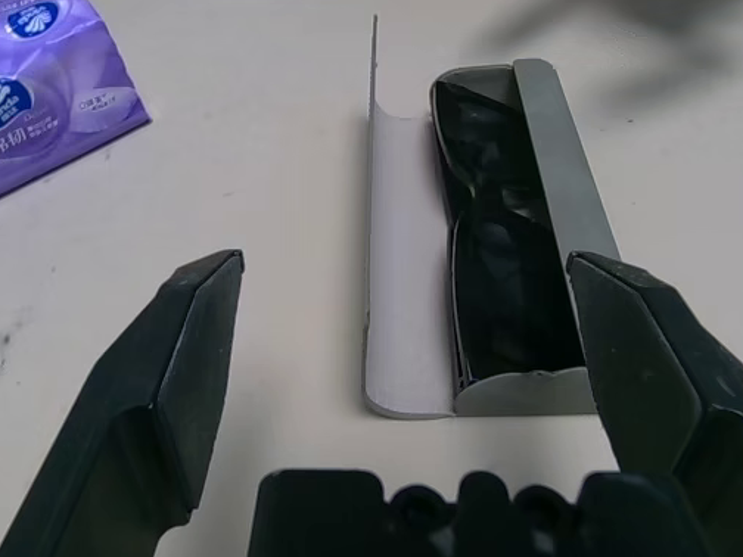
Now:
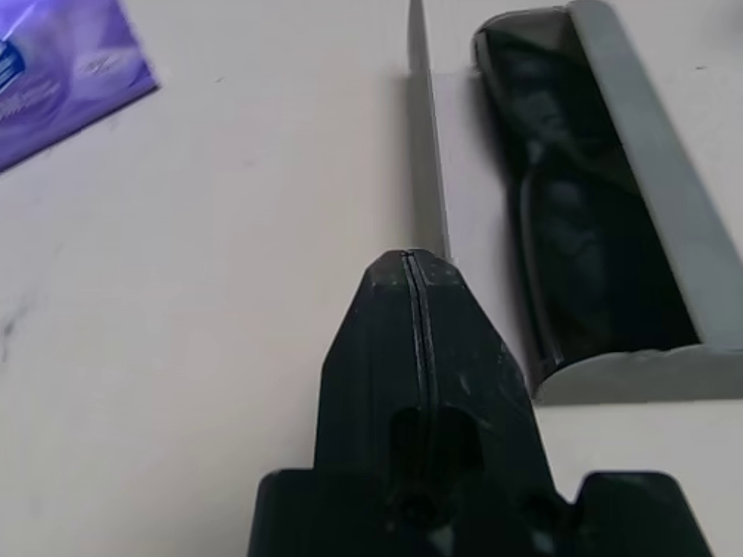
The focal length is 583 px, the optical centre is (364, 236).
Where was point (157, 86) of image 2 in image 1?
[148, 119]
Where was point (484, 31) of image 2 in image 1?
[437, 84]
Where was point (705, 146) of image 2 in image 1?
[625, 193]
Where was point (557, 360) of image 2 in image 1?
[470, 377]
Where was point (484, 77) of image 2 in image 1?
[434, 125]
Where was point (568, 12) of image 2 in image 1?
[513, 69]
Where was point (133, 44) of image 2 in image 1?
[128, 84]
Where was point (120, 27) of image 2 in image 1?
[116, 68]
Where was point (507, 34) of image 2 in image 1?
[460, 87]
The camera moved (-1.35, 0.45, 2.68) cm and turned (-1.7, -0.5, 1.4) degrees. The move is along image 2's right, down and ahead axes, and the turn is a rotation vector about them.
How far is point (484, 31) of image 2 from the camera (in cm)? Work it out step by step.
Match in image 1: (437, 84)
Lens distortion: small
With the camera's turn undone = (437, 84) rotated by (1.7, 0.5, -1.4) degrees = (439, 63)
Shift in x = 439 - 484 = -45 px
Pixels from centre = 439 - 364 = 75 px
Depth = (focal length × move right - pixels from centre × move ahead) / shift = (583 × (-1.35) - 75 × 2.68) / (-45) = (-787.05 - 201) / (-45) = -988.05 / (-45) = 22.0 cm
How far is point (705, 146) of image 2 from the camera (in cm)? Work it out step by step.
Match in image 1: (625, 193)
Lens distortion: small
With the camera's turn undone = (625, 193) rotated by (1.7, 0.5, -1.4) degrees = (631, 169)
Shift in x = 631 - 705 = -74 px
Pixels from centre = 631 - 364 = 267 px
Depth = (focal length × move right - pixels from centre × move ahead) / shift = (583 × (-1.35) - 267 × 2.68) / (-74) = (-787.05 - 715.56) / (-74) = -1502.61 / (-74) = 20.3 cm
